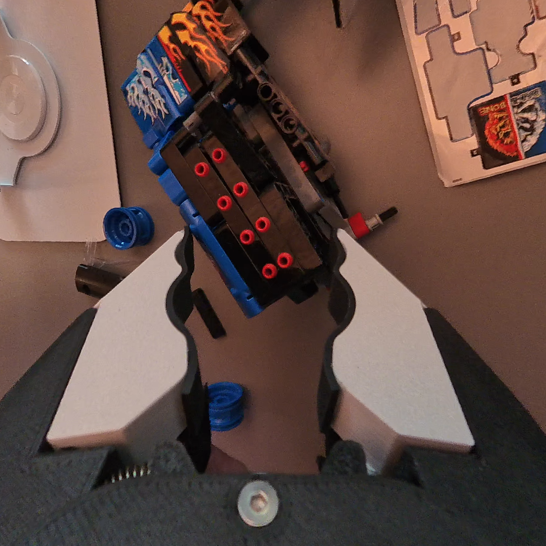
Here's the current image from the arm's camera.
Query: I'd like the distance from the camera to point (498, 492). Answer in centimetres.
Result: 5.6 centimetres.
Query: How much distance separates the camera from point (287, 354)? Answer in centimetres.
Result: Its depth is about 23.8 centimetres.
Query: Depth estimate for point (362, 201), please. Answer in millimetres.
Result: I'd say 199 millimetres.
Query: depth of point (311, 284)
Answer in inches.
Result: About 6.1 inches.
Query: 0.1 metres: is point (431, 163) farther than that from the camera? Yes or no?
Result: Yes
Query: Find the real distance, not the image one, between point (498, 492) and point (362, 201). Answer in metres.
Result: Somewhere around 0.163 metres.
